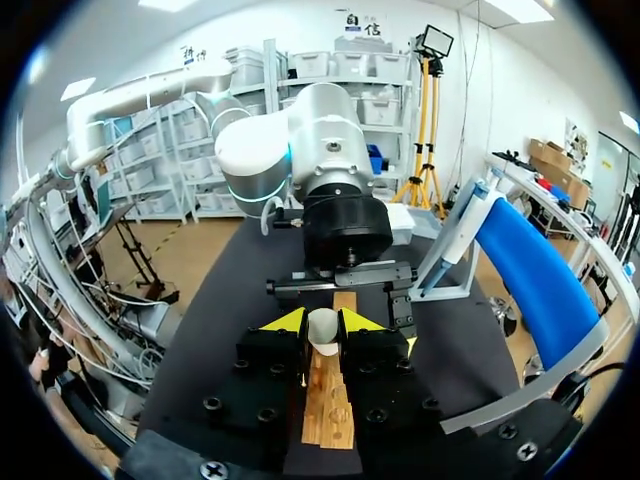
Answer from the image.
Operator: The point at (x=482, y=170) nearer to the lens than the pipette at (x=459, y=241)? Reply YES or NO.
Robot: NO
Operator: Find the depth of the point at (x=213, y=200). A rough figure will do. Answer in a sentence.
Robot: The camera sees the point at (x=213, y=200) at a depth of 7 ft.
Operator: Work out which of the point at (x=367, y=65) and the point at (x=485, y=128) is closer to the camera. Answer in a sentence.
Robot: Checking the point at (x=367, y=65) against the point at (x=485, y=128), the one with less depth is the point at (x=367, y=65).
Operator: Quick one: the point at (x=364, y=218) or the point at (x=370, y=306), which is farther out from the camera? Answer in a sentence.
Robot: When the point at (x=370, y=306) and the point at (x=364, y=218) are compared by camera distance, the farther is the point at (x=370, y=306).
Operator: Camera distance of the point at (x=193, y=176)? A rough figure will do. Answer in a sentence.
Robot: The picture puts the point at (x=193, y=176) at a depth of 6 ft.
